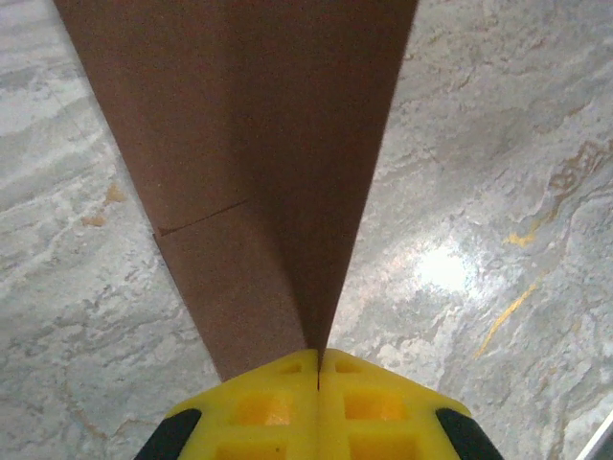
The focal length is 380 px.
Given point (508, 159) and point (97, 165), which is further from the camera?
point (508, 159)

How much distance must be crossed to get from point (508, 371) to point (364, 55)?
11.5 cm

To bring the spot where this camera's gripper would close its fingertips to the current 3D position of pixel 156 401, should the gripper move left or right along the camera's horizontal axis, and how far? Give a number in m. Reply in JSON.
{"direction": "left", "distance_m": 0.040}

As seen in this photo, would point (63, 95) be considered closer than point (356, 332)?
Yes

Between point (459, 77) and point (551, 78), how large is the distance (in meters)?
0.040

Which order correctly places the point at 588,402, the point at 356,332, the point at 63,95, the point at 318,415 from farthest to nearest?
the point at 588,402
the point at 356,332
the point at 63,95
the point at 318,415

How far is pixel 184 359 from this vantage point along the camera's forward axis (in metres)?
0.096

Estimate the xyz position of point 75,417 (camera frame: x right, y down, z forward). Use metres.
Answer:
(-0.056, 0.045, 0.089)

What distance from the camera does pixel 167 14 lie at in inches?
3.68

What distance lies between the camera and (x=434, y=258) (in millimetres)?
118

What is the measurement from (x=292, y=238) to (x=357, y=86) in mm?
48

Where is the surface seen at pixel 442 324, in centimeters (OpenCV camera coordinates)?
(4.2, 3.0, 12.0)

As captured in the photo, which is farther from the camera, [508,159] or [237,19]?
[508,159]

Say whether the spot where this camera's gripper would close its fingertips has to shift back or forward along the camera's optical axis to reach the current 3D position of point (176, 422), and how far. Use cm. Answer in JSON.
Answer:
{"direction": "back", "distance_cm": 3.2}

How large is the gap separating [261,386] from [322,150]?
2.54 inches

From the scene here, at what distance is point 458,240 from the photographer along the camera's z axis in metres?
0.121

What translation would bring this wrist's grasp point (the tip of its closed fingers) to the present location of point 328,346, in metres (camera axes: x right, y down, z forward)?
(0.004, -0.002, 0.015)

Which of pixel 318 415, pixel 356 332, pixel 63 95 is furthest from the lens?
pixel 356 332

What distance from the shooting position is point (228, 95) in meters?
0.100

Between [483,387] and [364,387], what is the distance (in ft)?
0.250

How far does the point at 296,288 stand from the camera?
0.106 m

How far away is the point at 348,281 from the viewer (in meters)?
0.110

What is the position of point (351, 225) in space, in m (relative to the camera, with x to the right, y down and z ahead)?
(0.012, -0.001, 0.110)

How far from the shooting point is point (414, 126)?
0.115m

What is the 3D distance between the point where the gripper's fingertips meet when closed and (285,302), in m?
0.021

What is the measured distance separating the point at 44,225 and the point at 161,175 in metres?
0.028

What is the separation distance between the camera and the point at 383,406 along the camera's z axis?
0.072 metres
